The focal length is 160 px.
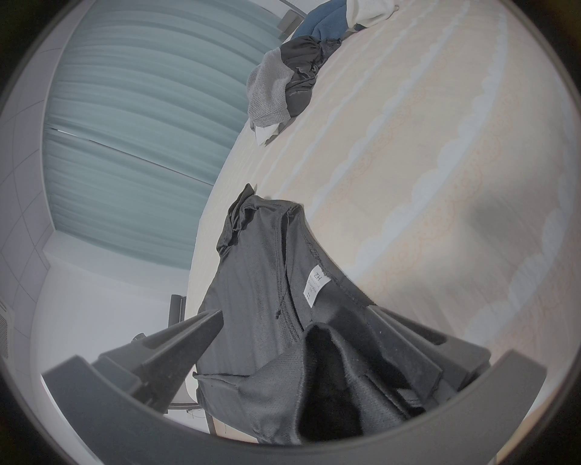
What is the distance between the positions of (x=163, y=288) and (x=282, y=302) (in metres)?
2.670

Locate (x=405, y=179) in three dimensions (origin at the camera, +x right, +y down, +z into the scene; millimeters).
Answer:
(80, -37, 90)

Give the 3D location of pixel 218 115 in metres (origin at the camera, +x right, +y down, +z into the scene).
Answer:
(-0.628, -1.022, 1.097)

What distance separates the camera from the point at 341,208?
0.131 metres

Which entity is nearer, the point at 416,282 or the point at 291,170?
the point at 416,282

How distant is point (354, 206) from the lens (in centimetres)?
12.1

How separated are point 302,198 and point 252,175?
0.237m

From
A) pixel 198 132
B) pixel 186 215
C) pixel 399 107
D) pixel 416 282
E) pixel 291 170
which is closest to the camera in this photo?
pixel 416 282

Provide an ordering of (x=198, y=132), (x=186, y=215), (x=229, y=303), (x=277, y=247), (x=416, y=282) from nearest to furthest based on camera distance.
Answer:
(x=416, y=282)
(x=277, y=247)
(x=229, y=303)
(x=198, y=132)
(x=186, y=215)

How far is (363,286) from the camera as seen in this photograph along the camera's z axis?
3.85 inches

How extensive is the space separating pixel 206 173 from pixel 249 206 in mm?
1517

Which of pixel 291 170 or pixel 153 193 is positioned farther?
pixel 153 193

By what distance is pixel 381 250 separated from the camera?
9.5cm

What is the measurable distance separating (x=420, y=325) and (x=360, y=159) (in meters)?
0.132

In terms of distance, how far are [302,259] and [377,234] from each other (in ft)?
0.243

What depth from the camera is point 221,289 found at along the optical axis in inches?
12.39

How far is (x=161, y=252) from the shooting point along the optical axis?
1917 millimetres

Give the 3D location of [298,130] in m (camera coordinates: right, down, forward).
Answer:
(0.014, -0.176, 0.243)

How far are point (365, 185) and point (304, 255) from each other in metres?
0.084

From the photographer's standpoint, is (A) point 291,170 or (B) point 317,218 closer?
(B) point 317,218

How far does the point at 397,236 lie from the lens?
8.8cm

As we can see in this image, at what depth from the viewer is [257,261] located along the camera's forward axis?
0.704 ft

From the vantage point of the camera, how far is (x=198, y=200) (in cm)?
160.5
